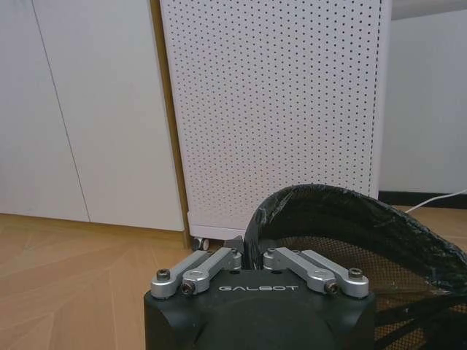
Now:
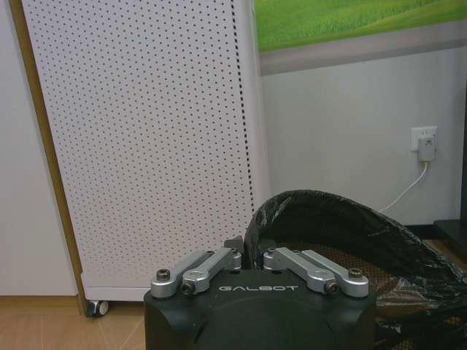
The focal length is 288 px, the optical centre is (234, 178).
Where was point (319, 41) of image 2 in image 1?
out of view
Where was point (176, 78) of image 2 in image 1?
[307, 22]
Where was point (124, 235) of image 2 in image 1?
[233, 180]
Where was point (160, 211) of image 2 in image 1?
[273, 159]
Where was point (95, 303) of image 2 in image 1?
[199, 240]
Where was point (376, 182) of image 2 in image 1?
out of view
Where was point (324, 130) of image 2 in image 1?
[434, 86]
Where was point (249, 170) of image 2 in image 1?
[373, 123]
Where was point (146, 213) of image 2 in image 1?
[258, 160]
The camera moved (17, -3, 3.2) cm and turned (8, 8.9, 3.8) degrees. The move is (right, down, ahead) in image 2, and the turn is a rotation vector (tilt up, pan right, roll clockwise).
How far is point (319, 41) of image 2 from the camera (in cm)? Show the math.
Same point in image 1: out of view, so can't triangulate
Depth by eye ≈ 101.5 cm
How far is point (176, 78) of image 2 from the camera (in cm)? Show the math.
Same point in image 1: (307, 22)
Lens distortion: small
Corrected for the turn = (307, 22) rotated by (-8, -8.9, -3.8) degrees = (250, 71)
Parallax in x = 250 - 176 = 74 px
Pixels from centre = 250 - 234 = 16 px
Depth = (focal length * move right - pixels from centre * move ahead) / parallax = (288 * 17 - 16 * 3.2) / 74 = (4896 - 51.2) / 74 = 4844.8 / 74 = 65.5 cm
